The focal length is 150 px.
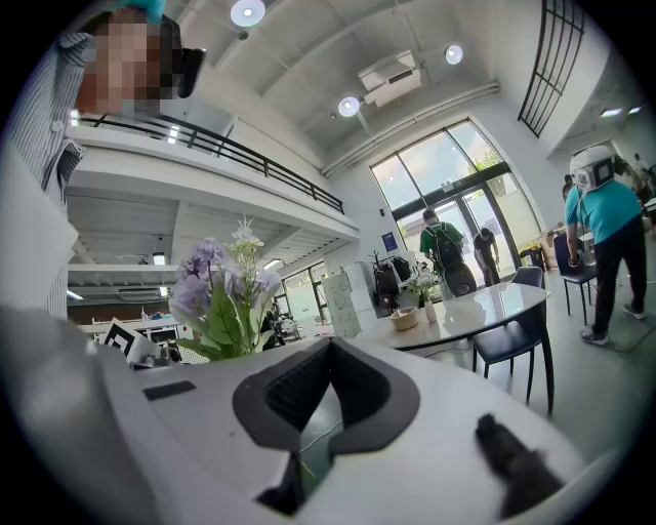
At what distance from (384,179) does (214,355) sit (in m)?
3.660

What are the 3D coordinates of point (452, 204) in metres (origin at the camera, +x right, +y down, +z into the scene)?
(2.371, -1.116, 2.460)

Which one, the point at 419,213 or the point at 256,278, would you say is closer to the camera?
the point at 256,278

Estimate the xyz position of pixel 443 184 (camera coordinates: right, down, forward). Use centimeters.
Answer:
(220.9, -152.8, 246.0)

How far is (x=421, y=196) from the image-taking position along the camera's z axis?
268.6 centimetres

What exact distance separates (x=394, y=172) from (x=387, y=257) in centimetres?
181.6

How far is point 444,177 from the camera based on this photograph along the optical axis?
2424 millimetres

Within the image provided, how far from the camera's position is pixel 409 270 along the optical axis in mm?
2792

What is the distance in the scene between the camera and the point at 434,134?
7.462 feet

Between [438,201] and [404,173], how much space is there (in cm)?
89.1

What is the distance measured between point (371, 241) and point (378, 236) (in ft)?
0.596

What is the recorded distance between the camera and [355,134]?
2944mm

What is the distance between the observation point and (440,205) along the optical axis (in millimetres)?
2578

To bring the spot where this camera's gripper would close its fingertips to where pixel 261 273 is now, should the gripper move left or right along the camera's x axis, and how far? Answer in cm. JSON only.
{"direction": "left", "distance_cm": 8.1}

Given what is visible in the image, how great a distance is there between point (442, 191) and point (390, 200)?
42.41 inches

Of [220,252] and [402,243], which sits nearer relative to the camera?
[220,252]

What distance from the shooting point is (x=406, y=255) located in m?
2.789

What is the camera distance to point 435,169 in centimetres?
247.3

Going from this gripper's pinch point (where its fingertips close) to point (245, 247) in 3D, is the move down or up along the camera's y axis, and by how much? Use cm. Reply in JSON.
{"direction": "up", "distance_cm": 7.1}

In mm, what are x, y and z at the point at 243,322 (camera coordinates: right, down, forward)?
(-99, 69, 156)

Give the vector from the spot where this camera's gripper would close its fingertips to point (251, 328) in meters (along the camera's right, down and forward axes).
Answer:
(-0.086, 0.026, 0.056)

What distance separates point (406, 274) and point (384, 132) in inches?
117.59

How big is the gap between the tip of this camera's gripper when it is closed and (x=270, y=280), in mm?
115

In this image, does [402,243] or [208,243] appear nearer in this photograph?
[208,243]

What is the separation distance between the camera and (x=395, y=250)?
2.885m
